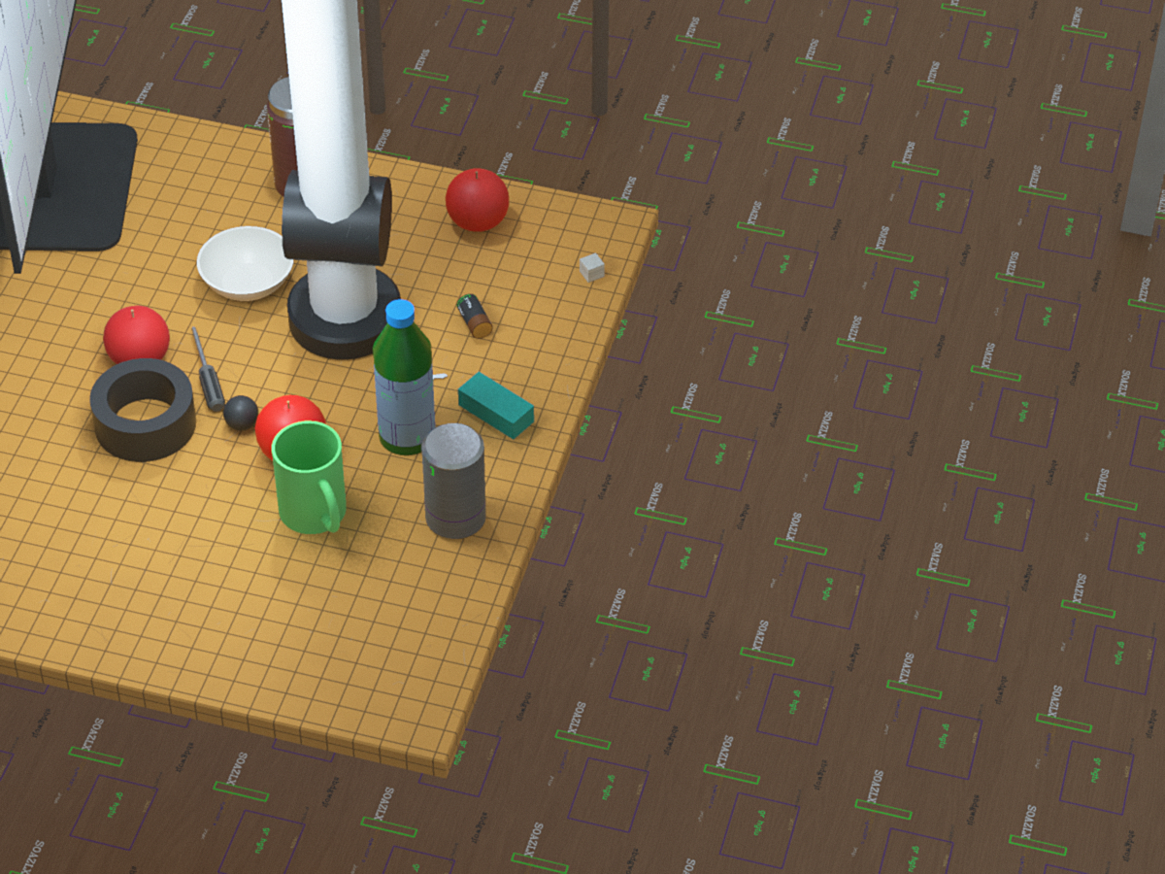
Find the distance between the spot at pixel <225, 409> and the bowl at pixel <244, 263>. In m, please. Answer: 0.26
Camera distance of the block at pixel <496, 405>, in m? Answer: 3.27
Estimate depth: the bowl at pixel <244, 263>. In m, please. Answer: 3.45
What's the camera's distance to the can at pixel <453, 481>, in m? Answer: 3.10
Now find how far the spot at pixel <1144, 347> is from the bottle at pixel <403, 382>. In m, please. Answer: 1.84
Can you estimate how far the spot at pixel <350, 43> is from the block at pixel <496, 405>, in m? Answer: 0.46
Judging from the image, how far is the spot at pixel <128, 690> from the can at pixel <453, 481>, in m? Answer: 0.40
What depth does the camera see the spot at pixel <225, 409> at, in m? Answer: 3.26
